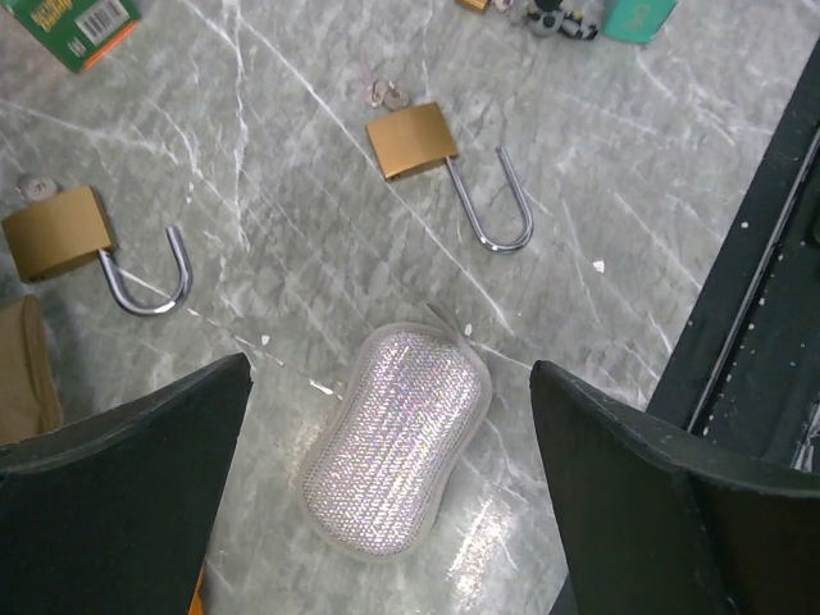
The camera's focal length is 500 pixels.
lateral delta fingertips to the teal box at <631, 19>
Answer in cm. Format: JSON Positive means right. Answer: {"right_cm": 16.9}
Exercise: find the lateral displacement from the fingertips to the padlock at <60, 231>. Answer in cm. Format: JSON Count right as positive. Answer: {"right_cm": -24.2}
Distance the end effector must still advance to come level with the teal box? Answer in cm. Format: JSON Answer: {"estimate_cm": 32.8}
